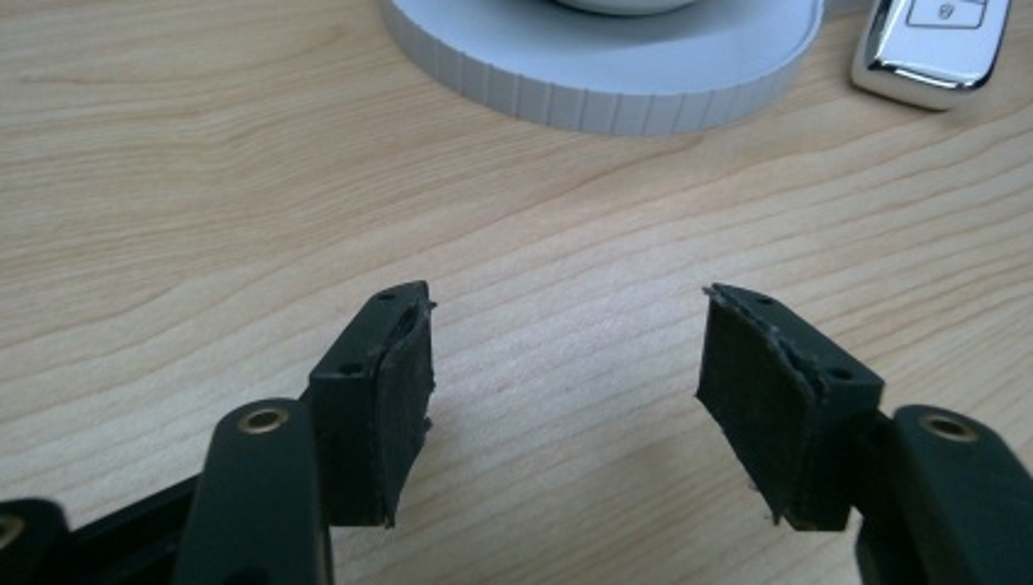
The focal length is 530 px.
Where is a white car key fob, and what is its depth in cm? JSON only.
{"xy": [931, 40], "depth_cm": 17.7}
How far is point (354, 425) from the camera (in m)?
0.069
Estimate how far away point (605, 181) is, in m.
0.158
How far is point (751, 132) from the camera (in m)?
0.174
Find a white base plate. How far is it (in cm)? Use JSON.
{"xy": [676, 71], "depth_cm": 16.8}
